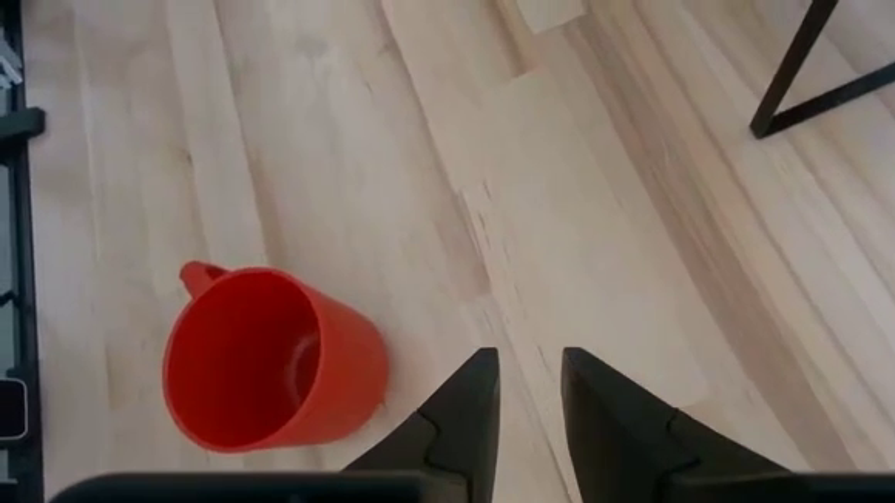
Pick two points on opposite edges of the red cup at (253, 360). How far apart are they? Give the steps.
Real size ≈ 11.5 cm
Endpoints: (163, 353), (389, 373)
Apparent size = √((389 − 163)² + (373 − 353)²) = 227 px
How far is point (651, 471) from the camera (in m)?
0.065
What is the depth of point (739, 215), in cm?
29.5
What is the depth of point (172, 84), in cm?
41.9
